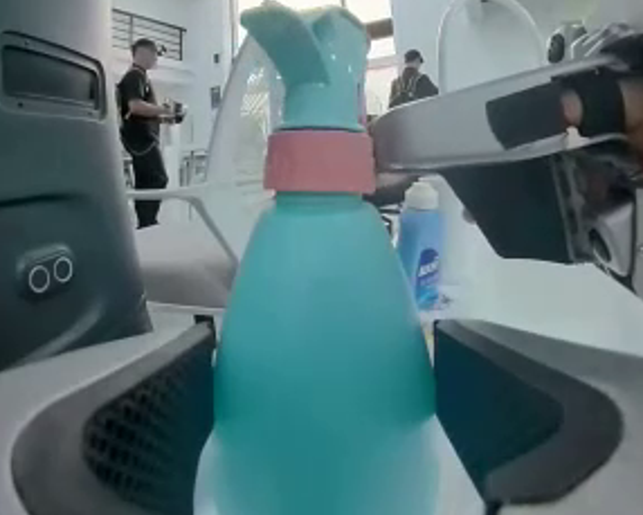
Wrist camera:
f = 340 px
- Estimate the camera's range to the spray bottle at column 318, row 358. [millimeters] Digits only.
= 102
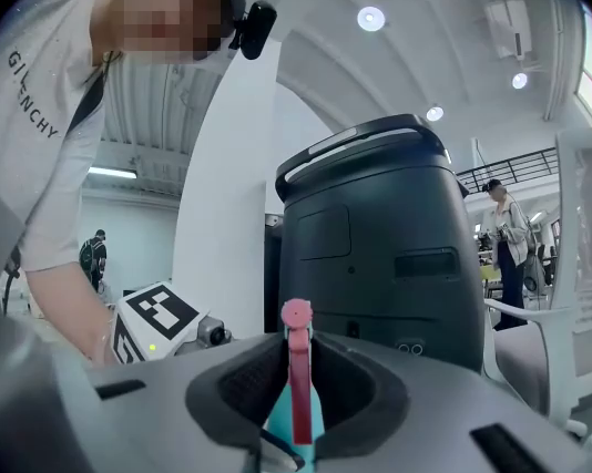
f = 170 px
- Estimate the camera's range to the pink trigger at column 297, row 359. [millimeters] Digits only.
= 89
